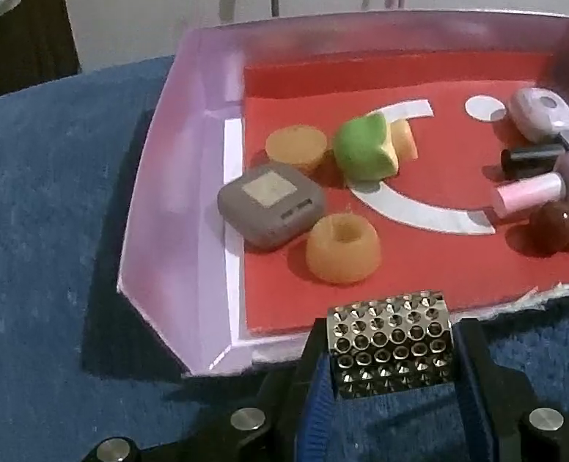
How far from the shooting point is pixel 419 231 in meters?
0.236

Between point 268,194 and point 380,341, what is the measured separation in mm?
143

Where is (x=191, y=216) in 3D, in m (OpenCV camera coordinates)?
(-0.051, -0.007, 0.244)

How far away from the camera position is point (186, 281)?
0.684 ft

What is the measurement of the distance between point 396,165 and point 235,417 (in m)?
0.193

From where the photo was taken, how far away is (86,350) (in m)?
0.205

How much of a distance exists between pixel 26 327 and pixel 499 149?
316 mm

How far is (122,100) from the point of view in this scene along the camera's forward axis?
370 mm

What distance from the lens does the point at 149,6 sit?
128.0cm

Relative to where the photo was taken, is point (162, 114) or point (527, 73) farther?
point (527, 73)

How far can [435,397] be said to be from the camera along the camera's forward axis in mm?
172

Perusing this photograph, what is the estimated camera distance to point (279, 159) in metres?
0.267

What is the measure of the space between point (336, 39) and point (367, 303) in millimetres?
249

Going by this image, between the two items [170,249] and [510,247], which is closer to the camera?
[170,249]

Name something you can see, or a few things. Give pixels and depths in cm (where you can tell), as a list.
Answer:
- studded metal block (391,344): 10.3 cm
- grey case (270,204): 23.1 cm
- orange ring (343,252)
- green toy (365,149): 24.8 cm

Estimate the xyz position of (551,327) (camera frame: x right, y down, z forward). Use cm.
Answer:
(12.4, 4.8, 18.4)

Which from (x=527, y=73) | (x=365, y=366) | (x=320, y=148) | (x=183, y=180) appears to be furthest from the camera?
(x=527, y=73)

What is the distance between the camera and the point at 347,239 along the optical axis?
0.217 m
